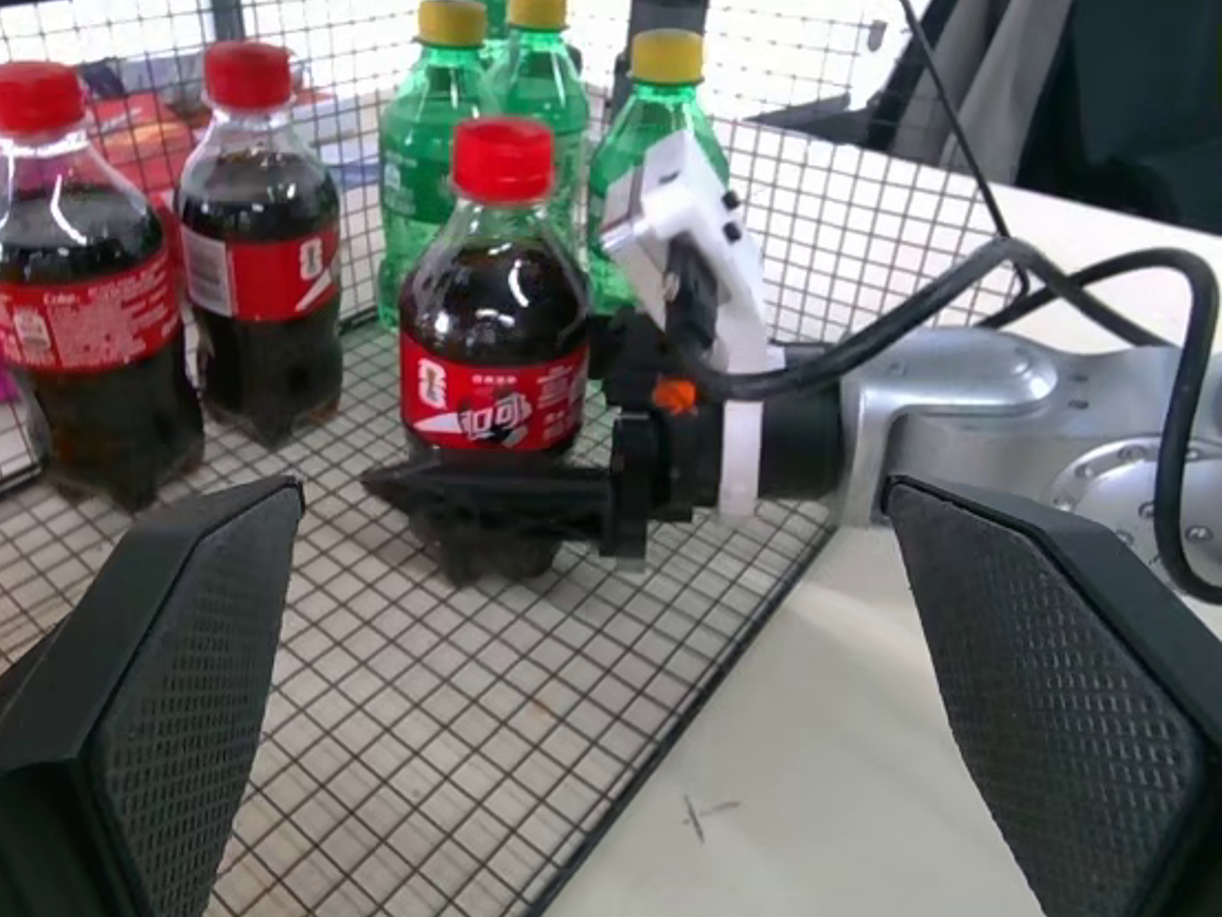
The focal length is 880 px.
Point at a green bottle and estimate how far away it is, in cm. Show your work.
Location: (443, 91)
Endpoints: (378, 287), (476, 3)
Span in pixels = sqrt((476 - 378)^2 + (287 - 3)^2) = 300 px
Actual span: about 13.7 cm
Depth = focal length * actual span / span in pixels = 880 * 13.7 / 300 = 40.2 cm
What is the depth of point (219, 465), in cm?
35.7
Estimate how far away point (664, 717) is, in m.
0.270
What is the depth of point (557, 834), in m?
0.238
